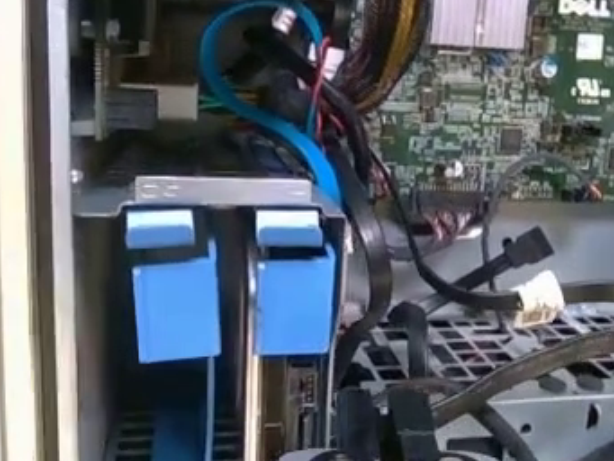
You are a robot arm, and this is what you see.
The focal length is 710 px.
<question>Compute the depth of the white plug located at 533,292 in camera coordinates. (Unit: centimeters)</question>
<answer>21.9</answer>
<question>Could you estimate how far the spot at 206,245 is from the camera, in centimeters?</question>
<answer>18.5</answer>
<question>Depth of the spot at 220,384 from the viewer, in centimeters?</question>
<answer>23.6</answer>
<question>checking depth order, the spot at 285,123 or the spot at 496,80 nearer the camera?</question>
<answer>spot at 285,123</answer>
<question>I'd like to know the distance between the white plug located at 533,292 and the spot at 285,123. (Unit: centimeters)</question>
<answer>9.5</answer>
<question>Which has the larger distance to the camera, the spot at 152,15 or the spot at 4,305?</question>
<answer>spot at 4,305</answer>
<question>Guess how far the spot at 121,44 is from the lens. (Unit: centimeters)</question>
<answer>19.1</answer>
